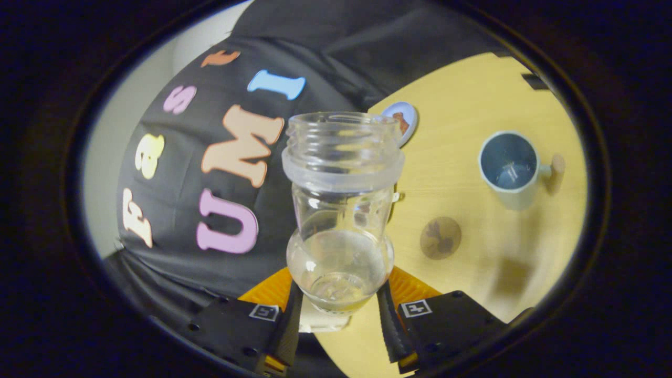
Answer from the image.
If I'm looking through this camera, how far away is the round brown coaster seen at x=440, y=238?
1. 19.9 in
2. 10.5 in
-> 2
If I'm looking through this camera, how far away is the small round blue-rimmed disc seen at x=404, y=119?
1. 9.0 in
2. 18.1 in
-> 2
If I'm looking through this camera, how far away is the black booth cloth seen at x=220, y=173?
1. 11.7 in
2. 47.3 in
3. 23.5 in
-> 3
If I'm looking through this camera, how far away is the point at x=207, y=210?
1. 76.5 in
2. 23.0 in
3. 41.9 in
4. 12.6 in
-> 2
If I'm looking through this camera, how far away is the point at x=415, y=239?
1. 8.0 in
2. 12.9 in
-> 2
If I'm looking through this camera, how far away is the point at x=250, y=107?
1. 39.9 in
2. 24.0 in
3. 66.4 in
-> 2
